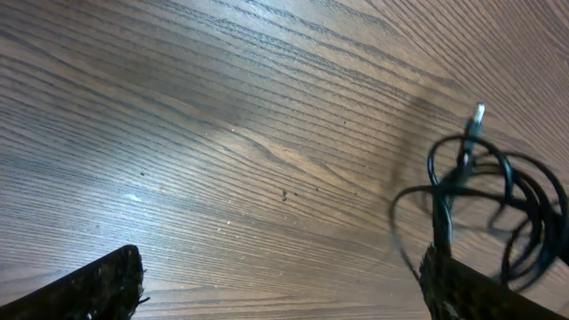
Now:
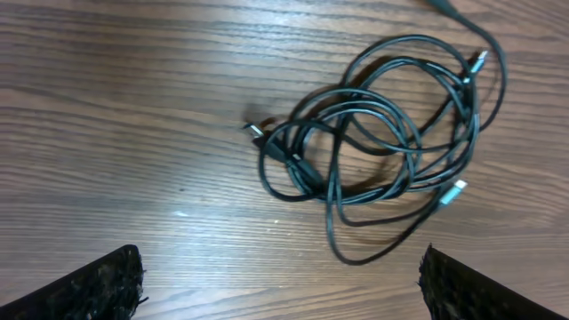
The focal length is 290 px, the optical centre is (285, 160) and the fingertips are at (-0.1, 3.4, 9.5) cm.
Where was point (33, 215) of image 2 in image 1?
out of view
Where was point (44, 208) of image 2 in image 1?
out of view
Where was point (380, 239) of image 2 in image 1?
[319, 255]
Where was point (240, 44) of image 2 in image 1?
[240, 48]
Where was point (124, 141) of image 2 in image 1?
[92, 111]
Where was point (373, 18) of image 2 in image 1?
[363, 58]
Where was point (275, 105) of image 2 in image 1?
[256, 112]
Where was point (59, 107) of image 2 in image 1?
[27, 57]
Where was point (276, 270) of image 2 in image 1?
[216, 269]
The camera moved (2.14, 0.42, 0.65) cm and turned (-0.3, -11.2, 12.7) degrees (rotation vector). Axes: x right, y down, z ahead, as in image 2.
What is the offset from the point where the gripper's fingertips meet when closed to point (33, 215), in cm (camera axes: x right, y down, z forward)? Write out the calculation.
Same point in image 1: out of view, so can't triangulate
Estimated depth ≈ 20.1 cm
Right of the camera ≈ -17.7 cm
Down from the camera ≈ 3.9 cm
From the fingertips = (right, down, depth) − fingertips = (-17.7, 3.9, 20.1) − (-0.1, 3.4, 9.5) = (-17.6, 0.5, 10.6) cm
If I closed now, would that point be between the fingertips? no
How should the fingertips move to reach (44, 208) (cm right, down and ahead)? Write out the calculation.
Same point in image 1: out of view, so can't triangulate
Estimated depth ≈ 20.1 cm
Right of the camera ≈ -17.0 cm
Down from the camera ≈ 3.4 cm
From the fingertips = (right, down, depth) − fingertips = (-17.0, 3.4, 20.1) − (-0.1, 3.4, 9.5) = (-16.9, 0.0, 10.6) cm
If I closed now, would that point be between the fingertips? no
